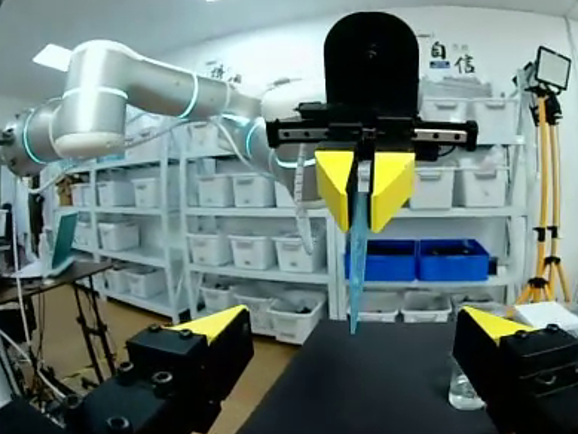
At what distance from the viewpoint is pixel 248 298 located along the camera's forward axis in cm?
212.7

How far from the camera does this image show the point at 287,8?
227.3 centimetres

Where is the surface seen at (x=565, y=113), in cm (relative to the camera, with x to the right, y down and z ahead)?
(210.0, -80.2, 162.4)

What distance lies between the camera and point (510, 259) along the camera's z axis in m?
1.816

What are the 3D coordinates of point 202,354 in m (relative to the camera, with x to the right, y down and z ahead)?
(-0.025, 0.037, 0.077)

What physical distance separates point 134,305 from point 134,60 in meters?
2.945

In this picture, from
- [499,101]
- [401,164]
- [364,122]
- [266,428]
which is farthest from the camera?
[499,101]

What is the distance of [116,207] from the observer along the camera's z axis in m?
2.625

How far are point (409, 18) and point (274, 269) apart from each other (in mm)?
2242

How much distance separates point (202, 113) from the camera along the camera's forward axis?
0.624 m

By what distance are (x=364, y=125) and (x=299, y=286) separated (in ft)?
7.034

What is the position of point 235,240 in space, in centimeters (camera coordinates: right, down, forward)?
(-37.4, 15.9, 215.7)

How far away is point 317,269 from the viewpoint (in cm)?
203.0

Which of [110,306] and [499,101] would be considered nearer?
[499,101]

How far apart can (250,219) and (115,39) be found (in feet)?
8.034

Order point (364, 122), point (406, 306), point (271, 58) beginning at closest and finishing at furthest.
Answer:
point (364, 122)
point (406, 306)
point (271, 58)

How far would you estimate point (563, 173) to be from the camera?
167.3cm

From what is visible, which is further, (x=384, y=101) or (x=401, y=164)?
(x=384, y=101)

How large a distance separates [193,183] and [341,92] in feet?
8.409

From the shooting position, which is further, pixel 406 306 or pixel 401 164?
pixel 406 306

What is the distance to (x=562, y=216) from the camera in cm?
170.1

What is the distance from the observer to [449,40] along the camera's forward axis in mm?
1954

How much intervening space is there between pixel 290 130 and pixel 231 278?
2.411 metres
